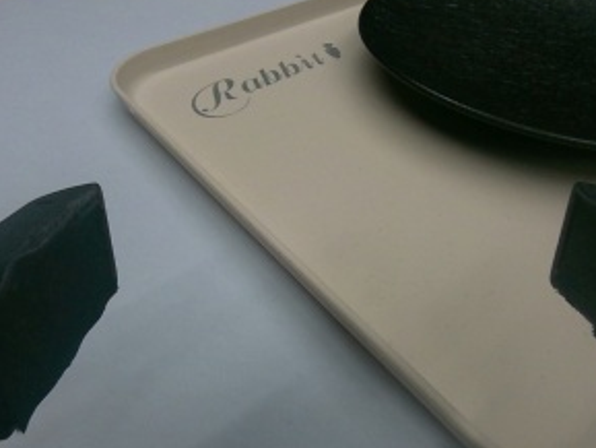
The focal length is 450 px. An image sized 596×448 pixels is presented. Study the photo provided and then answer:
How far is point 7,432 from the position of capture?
0.205 ft

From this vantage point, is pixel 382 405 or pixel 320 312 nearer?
pixel 382 405

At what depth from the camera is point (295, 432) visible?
121 mm

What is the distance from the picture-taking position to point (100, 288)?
0.084m

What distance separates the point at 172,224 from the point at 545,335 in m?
0.134

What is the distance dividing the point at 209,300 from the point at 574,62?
0.808 ft

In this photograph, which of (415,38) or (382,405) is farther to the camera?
(415,38)

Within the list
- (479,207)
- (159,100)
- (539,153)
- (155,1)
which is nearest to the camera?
(479,207)

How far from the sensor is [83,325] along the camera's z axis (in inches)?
3.13

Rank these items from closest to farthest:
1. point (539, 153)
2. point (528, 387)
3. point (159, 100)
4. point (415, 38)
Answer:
point (528, 387), point (539, 153), point (159, 100), point (415, 38)

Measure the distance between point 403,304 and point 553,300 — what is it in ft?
0.163

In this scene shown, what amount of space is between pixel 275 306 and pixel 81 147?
127mm

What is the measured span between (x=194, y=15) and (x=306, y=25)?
85mm

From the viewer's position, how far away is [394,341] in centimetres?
13.4

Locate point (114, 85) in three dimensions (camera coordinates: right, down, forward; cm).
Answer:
(-9.1, -6.9, 21.9)

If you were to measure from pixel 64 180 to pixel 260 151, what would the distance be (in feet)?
0.278

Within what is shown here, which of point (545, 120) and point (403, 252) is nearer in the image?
point (403, 252)

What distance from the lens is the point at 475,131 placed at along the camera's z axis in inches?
8.31

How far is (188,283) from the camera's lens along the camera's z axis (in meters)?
0.154

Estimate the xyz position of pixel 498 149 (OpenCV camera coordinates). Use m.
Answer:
(0.091, -0.034, 0.202)

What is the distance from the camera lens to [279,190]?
0.182m

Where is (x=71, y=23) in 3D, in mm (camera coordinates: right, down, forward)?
(-158, -139, 306)

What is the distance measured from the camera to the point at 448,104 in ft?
0.666
